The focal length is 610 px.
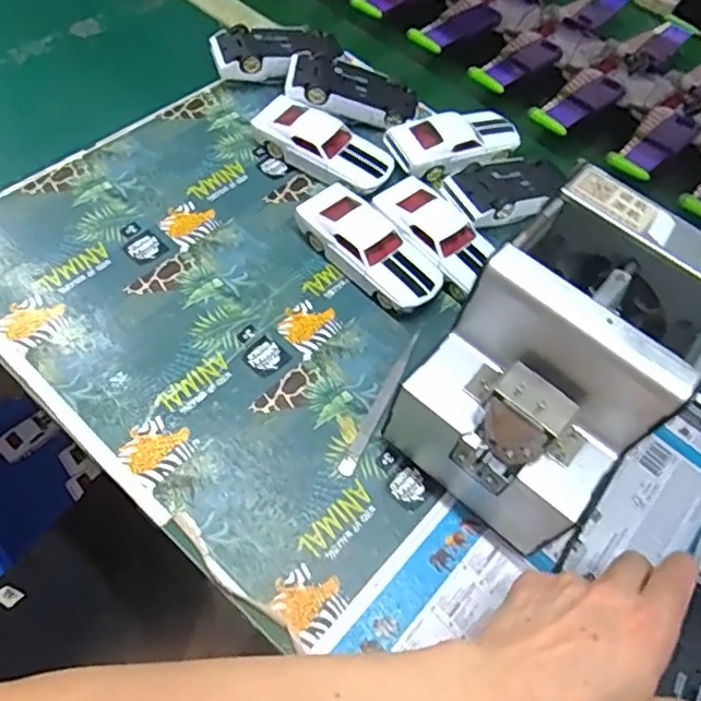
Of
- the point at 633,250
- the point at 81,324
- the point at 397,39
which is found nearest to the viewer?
the point at 633,250

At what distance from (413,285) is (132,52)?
1.354 feet

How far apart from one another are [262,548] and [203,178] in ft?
1.074

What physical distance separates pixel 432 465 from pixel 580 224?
18.3 centimetres

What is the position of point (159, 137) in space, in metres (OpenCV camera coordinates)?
(-0.176, -0.197, 0.562)

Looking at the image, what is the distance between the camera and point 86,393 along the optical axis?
0.426m

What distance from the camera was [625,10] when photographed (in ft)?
2.358

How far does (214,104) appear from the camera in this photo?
0.590 m

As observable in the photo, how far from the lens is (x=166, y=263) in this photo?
487 millimetres

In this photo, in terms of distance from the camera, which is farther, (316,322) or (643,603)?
(316,322)

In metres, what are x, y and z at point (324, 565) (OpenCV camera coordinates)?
(-0.016, 0.134, 0.382)

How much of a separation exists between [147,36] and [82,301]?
342 millimetres

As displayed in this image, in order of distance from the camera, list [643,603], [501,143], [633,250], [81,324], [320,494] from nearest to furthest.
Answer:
[643,603]
[633,250]
[320,494]
[81,324]
[501,143]

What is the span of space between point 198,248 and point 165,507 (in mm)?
214

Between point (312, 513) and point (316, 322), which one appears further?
point (316, 322)

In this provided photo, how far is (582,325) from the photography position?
326 millimetres

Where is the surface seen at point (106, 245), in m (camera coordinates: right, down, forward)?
(-0.196, -0.085, 0.490)

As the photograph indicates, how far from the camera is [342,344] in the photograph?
1.530 feet

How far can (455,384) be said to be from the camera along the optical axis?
368 mm

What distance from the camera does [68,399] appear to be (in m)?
0.423

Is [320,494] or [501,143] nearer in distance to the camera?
[320,494]

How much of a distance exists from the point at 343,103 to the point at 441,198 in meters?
0.146

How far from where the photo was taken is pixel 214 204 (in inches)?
20.72
